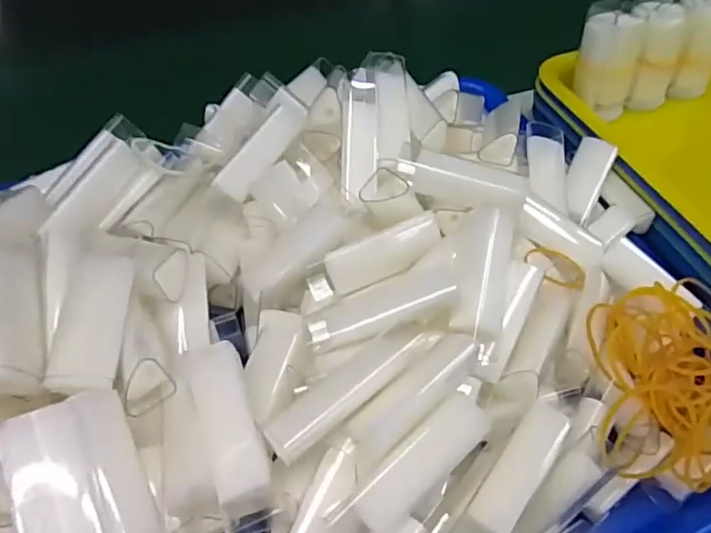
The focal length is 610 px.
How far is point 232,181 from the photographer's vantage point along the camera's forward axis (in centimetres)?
30.6

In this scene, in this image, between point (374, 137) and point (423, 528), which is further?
point (374, 137)

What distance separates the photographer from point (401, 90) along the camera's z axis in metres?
0.320

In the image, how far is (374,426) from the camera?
225 millimetres

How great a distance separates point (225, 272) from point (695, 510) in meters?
0.243

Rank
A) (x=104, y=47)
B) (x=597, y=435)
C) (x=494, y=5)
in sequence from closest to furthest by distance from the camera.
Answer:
(x=597, y=435), (x=104, y=47), (x=494, y=5)

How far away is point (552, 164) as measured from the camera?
342 millimetres

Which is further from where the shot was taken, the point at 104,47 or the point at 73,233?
the point at 104,47

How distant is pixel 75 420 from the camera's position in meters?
0.204

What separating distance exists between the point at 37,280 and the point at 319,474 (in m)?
0.133

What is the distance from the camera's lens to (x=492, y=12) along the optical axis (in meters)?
2.457

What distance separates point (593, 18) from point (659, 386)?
0.232 metres

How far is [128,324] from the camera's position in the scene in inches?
9.66

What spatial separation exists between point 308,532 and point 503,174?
0.589 ft

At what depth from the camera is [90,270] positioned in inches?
9.96

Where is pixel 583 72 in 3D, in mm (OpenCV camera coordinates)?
(150, -128, 390)

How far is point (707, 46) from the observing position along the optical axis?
1.295ft

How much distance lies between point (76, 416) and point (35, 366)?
0.034 m

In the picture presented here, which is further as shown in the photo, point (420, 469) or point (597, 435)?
point (597, 435)

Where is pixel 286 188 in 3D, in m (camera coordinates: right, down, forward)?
(-0.033, -0.038, 0.301)

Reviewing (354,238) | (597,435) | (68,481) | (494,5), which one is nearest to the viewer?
(68,481)

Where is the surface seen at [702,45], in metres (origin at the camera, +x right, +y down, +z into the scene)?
(0.235, -0.150, 0.395)

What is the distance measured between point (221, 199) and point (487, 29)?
244.4 cm
